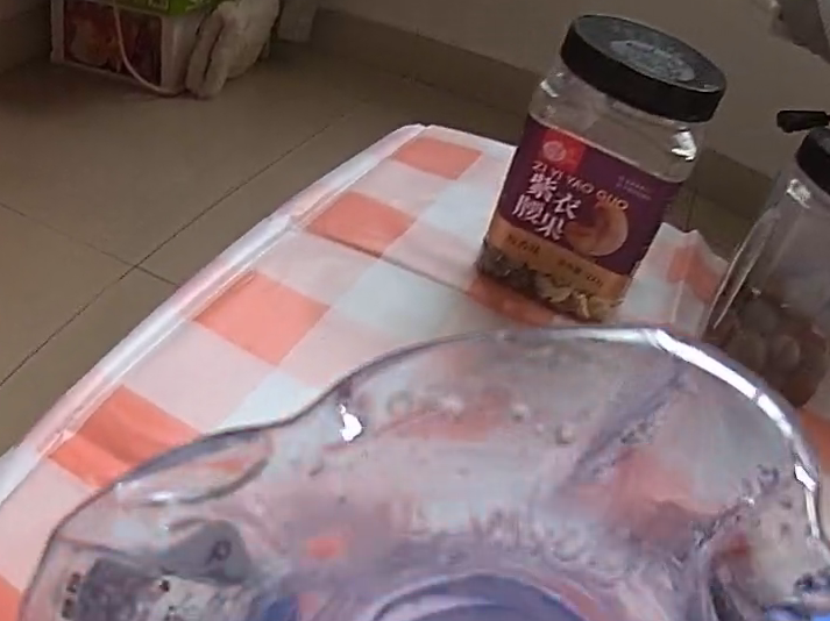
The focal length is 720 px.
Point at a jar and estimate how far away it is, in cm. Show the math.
Position in the image: (604, 157)
Endpoints: (525, 129), (671, 202)
Size in pixels = √((671 − 525)² + (202 − 129)²) = 163 px
True size ≈ 8.8 cm
Depth = focal length × true size ÷ size in pixels = 720 × 8.8 ÷ 163 = 38.9 cm
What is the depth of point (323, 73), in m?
1.206
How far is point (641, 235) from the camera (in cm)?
38.8
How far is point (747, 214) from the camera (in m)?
1.239
